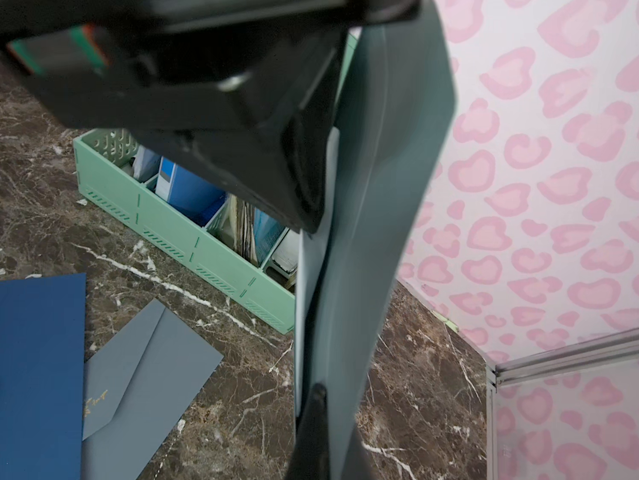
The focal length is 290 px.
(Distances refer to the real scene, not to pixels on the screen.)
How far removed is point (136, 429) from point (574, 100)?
65.2 cm

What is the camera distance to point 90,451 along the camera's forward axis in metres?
0.276

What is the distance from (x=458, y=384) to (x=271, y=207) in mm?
613

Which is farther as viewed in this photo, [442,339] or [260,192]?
[442,339]

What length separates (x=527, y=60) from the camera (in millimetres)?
380

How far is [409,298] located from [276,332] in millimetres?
320

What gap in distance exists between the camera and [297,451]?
2.66 inches

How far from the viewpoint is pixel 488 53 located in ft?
1.285

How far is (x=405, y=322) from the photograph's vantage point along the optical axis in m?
0.573

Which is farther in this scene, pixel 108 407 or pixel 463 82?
pixel 463 82

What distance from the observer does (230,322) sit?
399 mm

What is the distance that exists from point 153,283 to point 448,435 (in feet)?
1.715

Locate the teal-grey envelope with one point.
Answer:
(384, 201)

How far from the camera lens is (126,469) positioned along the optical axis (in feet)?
0.927

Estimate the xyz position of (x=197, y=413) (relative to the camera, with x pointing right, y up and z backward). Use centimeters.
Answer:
(-13.8, -18.4, -33.2)

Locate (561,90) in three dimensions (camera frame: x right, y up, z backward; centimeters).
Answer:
(33.2, 19.1, -38.4)

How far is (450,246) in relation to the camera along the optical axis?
1.884 ft

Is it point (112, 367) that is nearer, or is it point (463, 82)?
point (112, 367)
